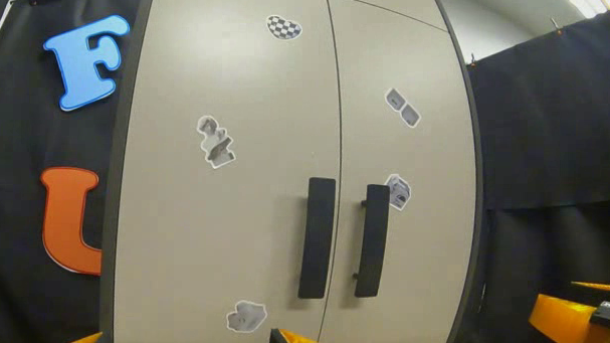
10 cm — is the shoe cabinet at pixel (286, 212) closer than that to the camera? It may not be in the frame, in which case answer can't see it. no
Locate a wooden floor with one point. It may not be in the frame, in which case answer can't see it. can't see it
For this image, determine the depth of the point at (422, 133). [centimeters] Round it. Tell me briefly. About 41 cm.
